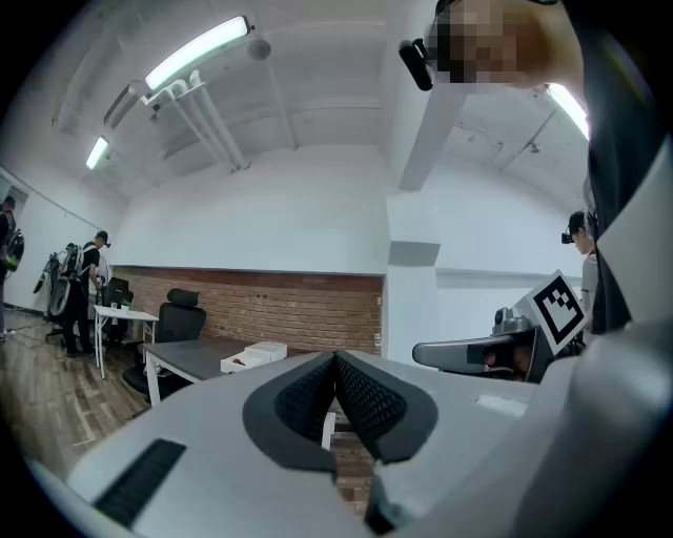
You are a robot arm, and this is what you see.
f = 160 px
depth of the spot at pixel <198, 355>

73.4 centimeters

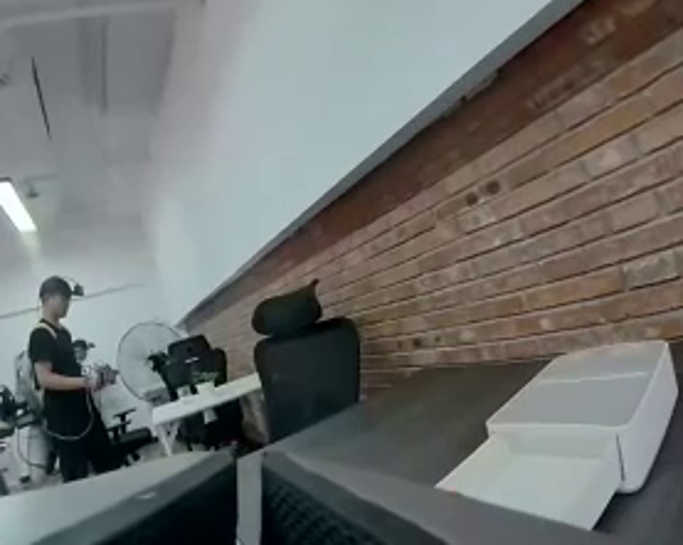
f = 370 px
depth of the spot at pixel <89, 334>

412.6 centimeters

